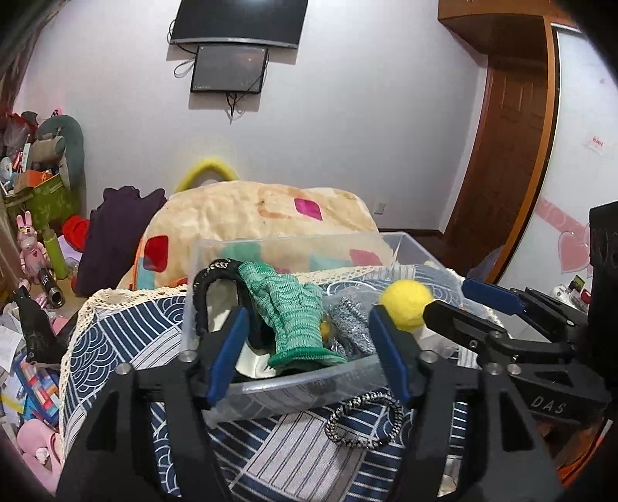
Between pixel (250,143) and the yellow felt ball near (406,303), the one that lies farther from the camera is pixel (250,143).
By my estimate, pixel (223,339) is 8.7 cm from the camera.
Measured from the camera, the green knitted glove near (295,313) is 15.4 cm away.
Pixel (335,187) is farther from the camera than the blanket-covered mound near (262,216) by 101.0 cm.
